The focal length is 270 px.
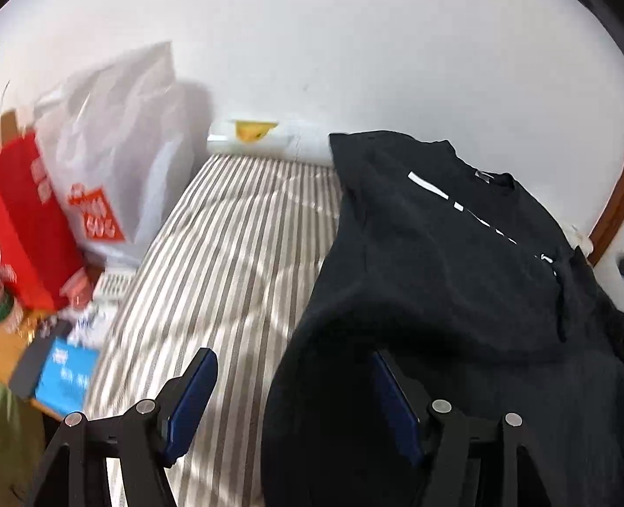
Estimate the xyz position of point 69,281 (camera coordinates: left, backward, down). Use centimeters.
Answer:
(37.4, -28.8, 3.1)

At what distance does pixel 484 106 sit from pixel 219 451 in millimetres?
536

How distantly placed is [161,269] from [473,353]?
23.5 centimetres

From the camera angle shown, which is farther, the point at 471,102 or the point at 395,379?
the point at 471,102

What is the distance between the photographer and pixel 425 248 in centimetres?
22.0

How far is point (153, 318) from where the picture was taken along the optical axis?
0.148m

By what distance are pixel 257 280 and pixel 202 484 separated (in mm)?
139

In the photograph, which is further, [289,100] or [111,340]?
[289,100]

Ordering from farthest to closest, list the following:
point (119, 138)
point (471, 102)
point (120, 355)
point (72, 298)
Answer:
point (471, 102) → point (72, 298) → point (119, 138) → point (120, 355)

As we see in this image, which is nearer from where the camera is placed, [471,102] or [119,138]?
[119,138]

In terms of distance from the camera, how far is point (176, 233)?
0.690 ft

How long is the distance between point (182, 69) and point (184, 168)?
0.158 meters

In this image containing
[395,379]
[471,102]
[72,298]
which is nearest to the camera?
[395,379]

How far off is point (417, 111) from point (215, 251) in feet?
1.168

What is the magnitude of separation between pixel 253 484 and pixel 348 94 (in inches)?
16.85

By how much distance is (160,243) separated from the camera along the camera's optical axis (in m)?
0.199

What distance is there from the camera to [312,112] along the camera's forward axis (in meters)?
0.354

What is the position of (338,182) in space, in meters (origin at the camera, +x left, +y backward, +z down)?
(-0.033, -0.321, -0.087)

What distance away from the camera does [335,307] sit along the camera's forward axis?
5.69 inches

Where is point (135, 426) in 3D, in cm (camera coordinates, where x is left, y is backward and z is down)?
(5.1, -5.2, 4.9)

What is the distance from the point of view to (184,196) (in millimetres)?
253

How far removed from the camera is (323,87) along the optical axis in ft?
1.083

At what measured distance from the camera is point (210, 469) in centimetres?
9.2
